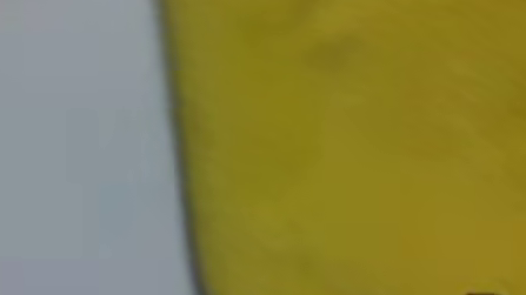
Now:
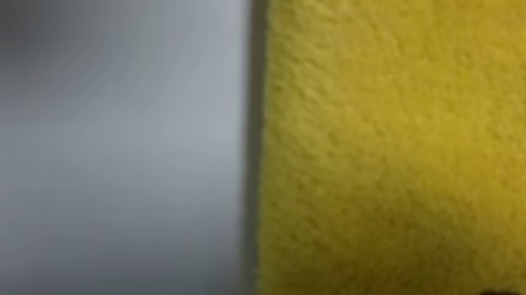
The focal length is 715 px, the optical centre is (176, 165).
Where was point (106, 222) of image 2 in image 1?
[87, 144]
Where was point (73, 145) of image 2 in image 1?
[63, 103]
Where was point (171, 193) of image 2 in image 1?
[119, 122]
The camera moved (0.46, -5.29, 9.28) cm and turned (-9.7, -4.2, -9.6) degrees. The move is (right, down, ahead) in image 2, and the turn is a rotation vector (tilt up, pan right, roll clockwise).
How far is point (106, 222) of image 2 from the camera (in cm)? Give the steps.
Match in image 1: (87, 144)
Lens distortion: small
With the camera's turn undone = (87, 144) rotated by (9.7, 4.2, 9.6) degrees = (153, 12)
Parallax in y = 12 - 222 = -210 px
Pixels from centre = 12 - 165 = -153 px
Depth = (focal length · move down - pixels from centre · move ahead) / parallax = (715 · (-5.29) - (-153) · 9.28) / (-210) = (-3782.35 - (-1419.84)) / (-210) = -2362.51 / (-210) = 11.3 cm
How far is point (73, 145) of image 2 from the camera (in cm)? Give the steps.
Match in image 1: (63, 103)
Lens distortion: small
With the camera's turn undone = (63, 103) rotated by (9.7, 4.2, 9.6) degrees = (136, -35)
Parallax in y = -35 - 145 = -180 px
Pixels from centre = -35 - 165 = -200 px
Depth = (focal length · move down - pixels from centre · move ahead) / parallax = (715 · (-5.29) - (-200) · 9.28) / (-180) = (-3782.35 - (-1856)) / (-180) = -1926.35 / (-180) = 10.7 cm
